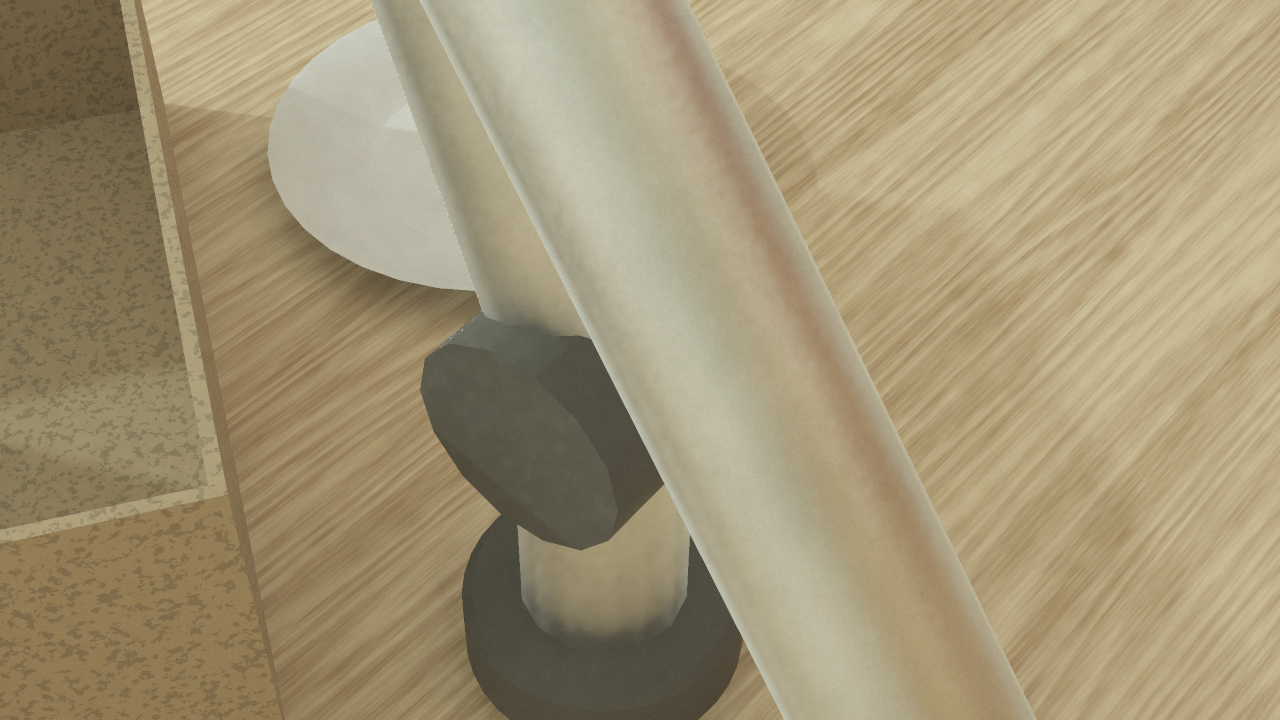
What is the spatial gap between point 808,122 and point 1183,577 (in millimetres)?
307

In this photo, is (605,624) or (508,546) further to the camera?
(508,546)

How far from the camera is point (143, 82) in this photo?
0.682 m

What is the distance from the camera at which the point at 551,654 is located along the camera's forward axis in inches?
26.66

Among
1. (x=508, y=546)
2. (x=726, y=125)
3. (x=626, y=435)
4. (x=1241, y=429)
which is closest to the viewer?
(x=726, y=125)

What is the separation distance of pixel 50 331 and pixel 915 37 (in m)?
0.460

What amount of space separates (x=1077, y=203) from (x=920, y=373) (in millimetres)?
140

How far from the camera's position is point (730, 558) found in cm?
49.0

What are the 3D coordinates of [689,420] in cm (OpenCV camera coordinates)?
(1.3, 1.5, 47.7)

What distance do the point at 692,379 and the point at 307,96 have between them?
0.492 m

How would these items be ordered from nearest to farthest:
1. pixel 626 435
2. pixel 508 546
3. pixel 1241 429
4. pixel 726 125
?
pixel 726 125, pixel 626 435, pixel 508 546, pixel 1241 429

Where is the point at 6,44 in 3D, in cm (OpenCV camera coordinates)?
(-29.8, -14.8, 88.1)

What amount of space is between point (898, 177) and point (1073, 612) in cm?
25.8

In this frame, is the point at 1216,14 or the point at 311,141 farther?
the point at 1216,14

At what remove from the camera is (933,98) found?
0.947 metres

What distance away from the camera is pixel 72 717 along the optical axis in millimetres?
610

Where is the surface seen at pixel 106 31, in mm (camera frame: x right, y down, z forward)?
(-254, -156, 892)

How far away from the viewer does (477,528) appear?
2.491ft

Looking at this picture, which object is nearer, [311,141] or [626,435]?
[626,435]

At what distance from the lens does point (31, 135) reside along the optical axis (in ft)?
3.002

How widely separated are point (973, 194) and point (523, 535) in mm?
344

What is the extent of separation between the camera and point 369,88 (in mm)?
931

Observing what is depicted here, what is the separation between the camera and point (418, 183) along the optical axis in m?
0.893
